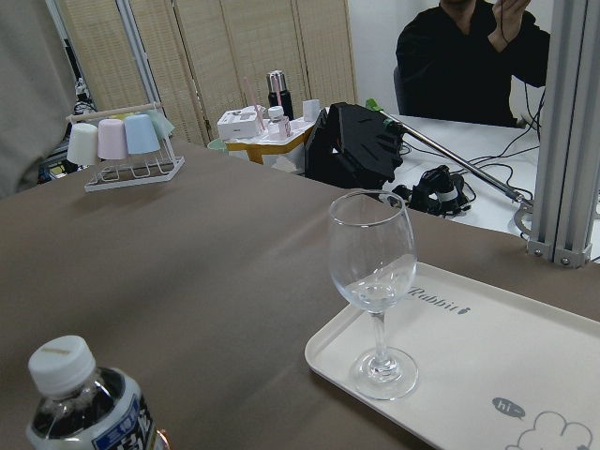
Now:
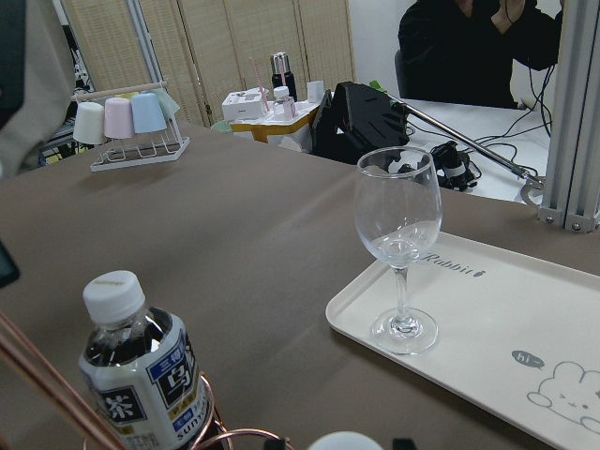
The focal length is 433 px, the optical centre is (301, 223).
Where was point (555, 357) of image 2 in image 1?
[537, 406]
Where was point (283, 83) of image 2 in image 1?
[279, 102]
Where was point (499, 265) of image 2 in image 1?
[484, 302]
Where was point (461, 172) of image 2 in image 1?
[453, 197]
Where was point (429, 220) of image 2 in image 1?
[405, 265]
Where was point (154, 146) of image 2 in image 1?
[147, 166]
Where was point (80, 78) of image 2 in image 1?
[83, 91]
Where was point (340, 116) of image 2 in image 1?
[334, 137]
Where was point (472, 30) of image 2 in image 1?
[470, 47]
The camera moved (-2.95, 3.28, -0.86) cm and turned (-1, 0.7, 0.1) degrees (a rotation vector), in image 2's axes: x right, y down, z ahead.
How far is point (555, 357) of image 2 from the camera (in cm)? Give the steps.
In image 1: (537, 406)
Lens distortion: small
With the camera's turn undone = (537, 406) rotated by (1, -0.7, -0.1) degrees = (529, 396)
Parallax in y = 396 - 357 = 39 px
Pixels from centre = 396 - 223 = 173 px
Depth = (focal length · move down - pixels from centre · move ahead) / parallax = (433 · 3.28 - 173 · (-0.86)) / 39 = (1420.24 - (-148.78)) / 39 = 1569.02 / 39 = 40.2 cm
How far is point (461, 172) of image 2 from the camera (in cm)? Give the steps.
In image 1: (453, 197)
Lens distortion: small
With the camera's turn undone = (453, 197) rotated by (1, -0.7, -0.1) degrees = (447, 189)
Parallax in y = 189 - 172 = 17 px
Pixels from centre = 189 - 223 = -34 px
Depth = (focal length · move down - pixels from centre · move ahead) / parallax = (433 · 3.28 - (-34) · (-0.86)) / 17 = (1420.24 - 29.24) / 17 = 1391 / 17 = 81.8 cm
